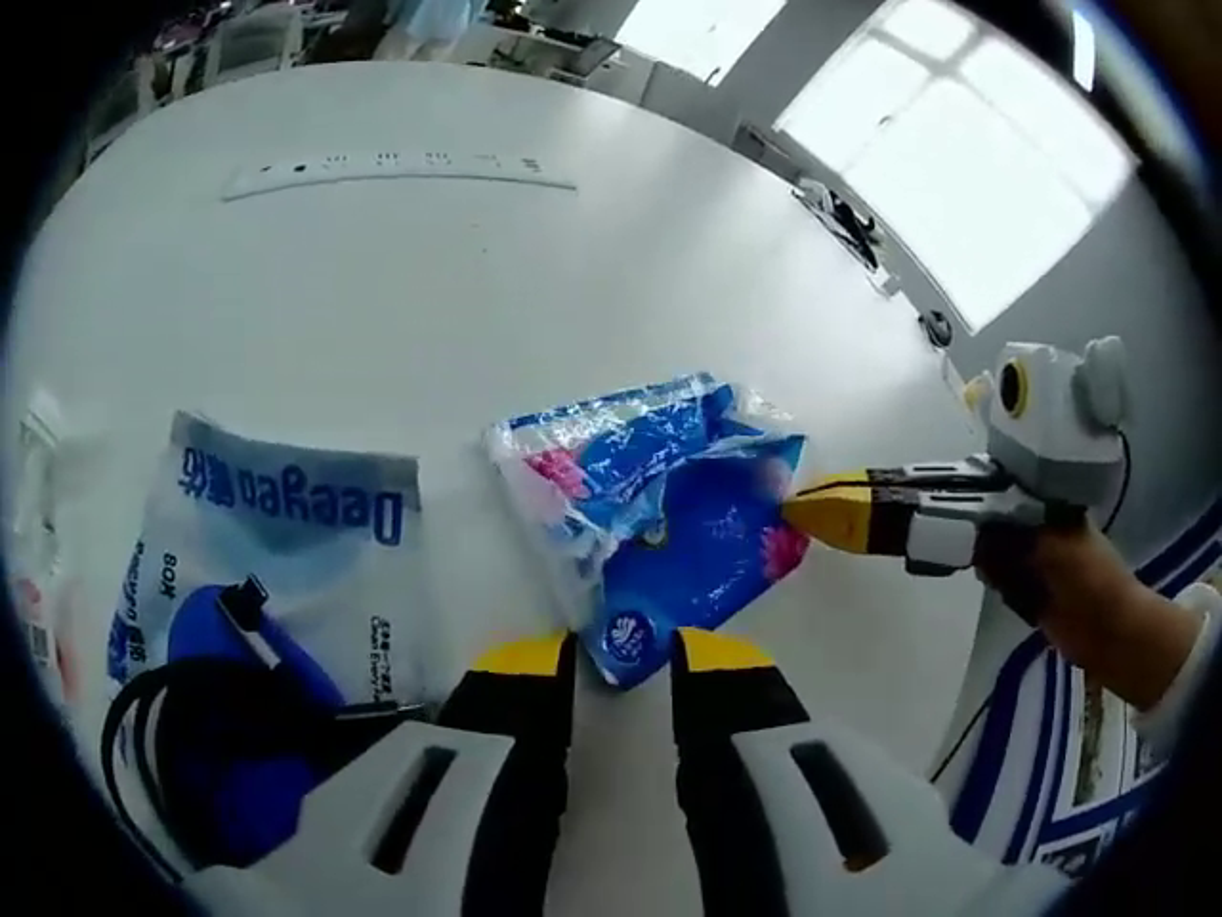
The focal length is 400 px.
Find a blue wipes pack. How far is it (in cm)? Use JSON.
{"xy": [646, 491], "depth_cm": 15.2}
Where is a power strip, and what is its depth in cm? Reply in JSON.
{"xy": [340, 167], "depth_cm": 17.9}
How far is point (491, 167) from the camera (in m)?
0.253
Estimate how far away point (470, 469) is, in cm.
14.0
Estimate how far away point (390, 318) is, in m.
0.151
